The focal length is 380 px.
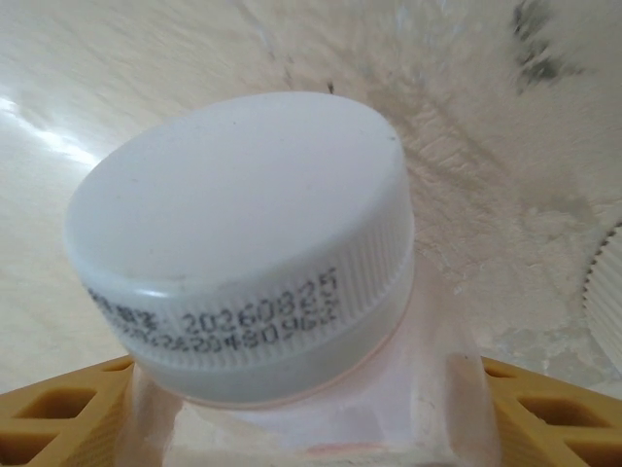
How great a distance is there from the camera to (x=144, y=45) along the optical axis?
140 millimetres

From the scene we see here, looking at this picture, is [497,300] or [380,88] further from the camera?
[497,300]

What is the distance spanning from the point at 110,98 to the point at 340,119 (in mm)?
116

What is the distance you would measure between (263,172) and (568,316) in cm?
17.6

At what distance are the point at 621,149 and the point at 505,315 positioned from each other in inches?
3.26

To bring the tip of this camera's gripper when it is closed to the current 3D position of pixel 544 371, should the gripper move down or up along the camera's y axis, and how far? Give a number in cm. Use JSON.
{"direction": "down", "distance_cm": 3.6}

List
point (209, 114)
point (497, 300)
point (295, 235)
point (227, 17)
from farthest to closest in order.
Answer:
1. point (497, 300)
2. point (227, 17)
3. point (209, 114)
4. point (295, 235)

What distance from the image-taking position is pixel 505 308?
0.580 feet

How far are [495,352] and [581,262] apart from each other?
0.058 metres

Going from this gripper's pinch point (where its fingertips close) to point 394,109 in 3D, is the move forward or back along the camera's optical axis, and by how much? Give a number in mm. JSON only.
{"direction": "forward", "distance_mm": 50}

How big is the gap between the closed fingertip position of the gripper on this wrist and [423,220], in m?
0.091

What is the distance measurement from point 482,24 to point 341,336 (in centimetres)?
12.4

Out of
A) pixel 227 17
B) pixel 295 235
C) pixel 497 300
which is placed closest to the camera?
pixel 295 235

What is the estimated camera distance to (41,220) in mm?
174

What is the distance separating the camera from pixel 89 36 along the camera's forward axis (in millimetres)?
140

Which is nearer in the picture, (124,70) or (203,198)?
(203,198)

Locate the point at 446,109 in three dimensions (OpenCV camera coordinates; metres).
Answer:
(0.051, -0.045, 0.142)

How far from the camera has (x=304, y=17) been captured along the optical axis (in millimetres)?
133

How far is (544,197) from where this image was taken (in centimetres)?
15.4

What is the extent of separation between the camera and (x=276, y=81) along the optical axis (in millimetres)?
142

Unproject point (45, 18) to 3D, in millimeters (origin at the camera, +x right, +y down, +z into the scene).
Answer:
(-96, -77, 139)

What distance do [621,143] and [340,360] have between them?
0.487 ft

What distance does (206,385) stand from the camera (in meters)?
0.060

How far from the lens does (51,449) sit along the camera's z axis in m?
0.054

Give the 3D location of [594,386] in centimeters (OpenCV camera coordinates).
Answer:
(14.5, 7.9, 19.3)

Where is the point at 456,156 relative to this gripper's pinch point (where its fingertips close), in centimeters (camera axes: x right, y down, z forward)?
(5.7, -6.3, 5.5)
